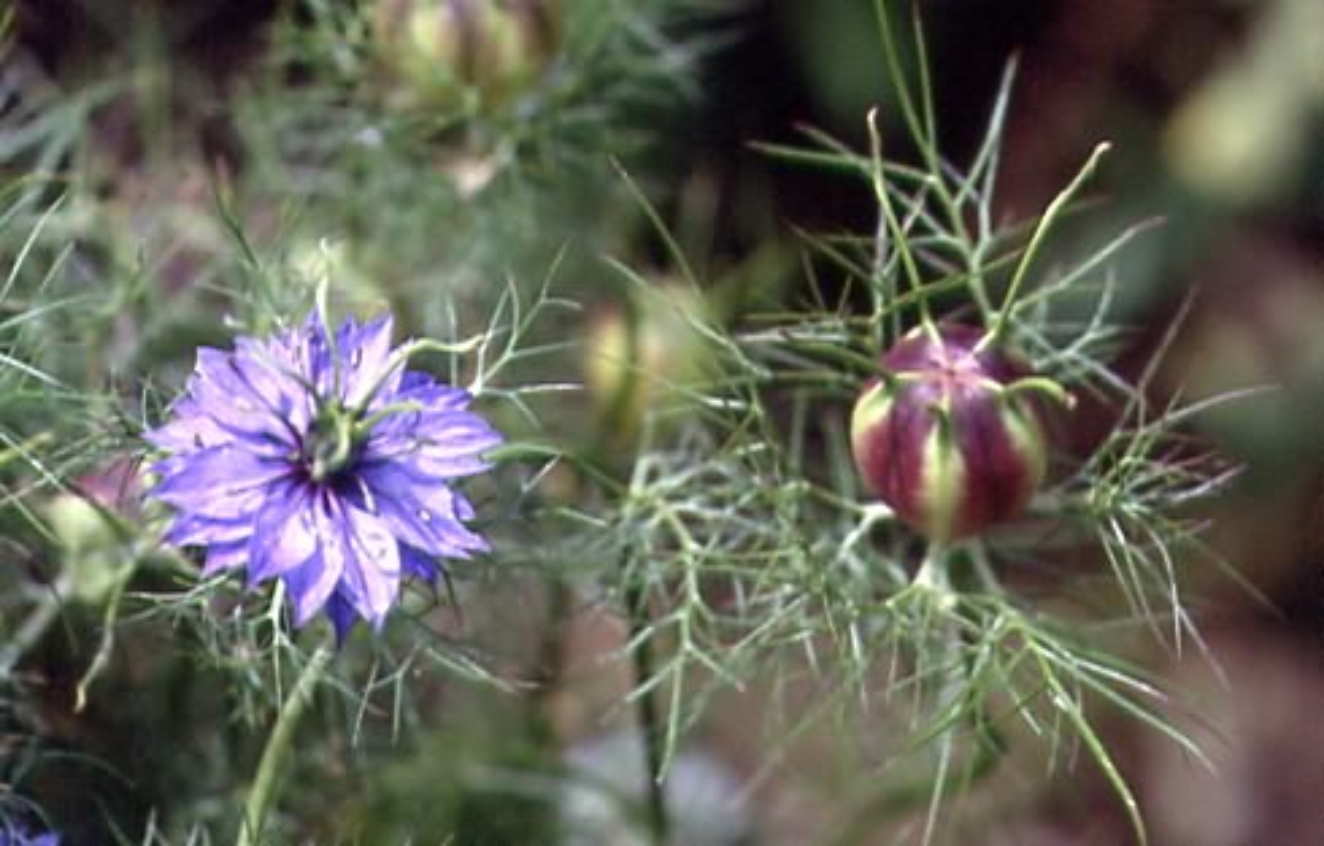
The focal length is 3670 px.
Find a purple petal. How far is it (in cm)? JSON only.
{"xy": [217, 482], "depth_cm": 40.6}
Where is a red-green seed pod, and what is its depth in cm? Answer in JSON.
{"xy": [952, 433], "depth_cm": 43.3}
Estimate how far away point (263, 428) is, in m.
0.411
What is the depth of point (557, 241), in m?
0.561
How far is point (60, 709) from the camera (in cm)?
47.2
